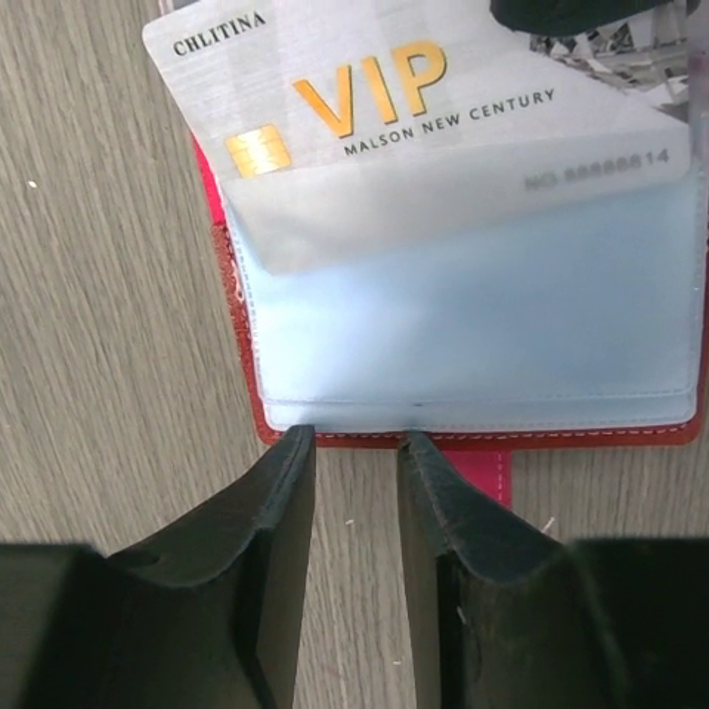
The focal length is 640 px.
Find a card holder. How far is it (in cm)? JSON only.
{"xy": [508, 336], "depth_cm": 13.1}
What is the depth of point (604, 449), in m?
0.151
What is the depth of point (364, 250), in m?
0.129
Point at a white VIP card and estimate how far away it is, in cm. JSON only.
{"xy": [313, 81], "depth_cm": 11.3}
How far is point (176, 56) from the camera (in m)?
0.115
